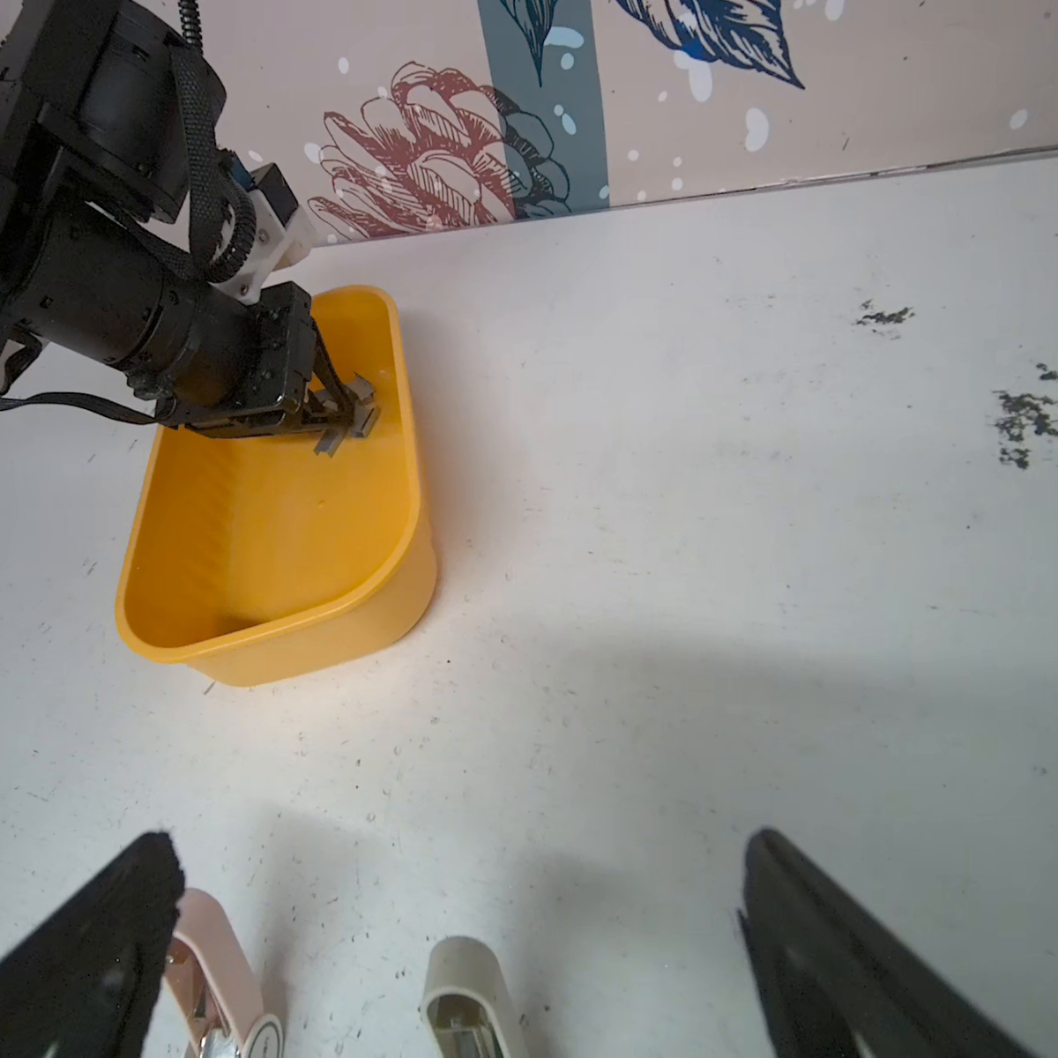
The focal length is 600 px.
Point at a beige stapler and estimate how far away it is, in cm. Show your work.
Position in the image: (467, 994)
Opposite edges: (424, 1019), (507, 990)
Apparent span = √((507 - 424)² + (1019 - 990)²) = 88 px
True span ≈ 2.5 cm
Distance from the camera = focal length · true span / apparent span = 600 · 2.5 / 88 = 17.0 cm
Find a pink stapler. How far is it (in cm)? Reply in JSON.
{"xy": [212, 971], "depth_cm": 20.2}
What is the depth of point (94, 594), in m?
0.407
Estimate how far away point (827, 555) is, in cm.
27.7
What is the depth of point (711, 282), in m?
0.404
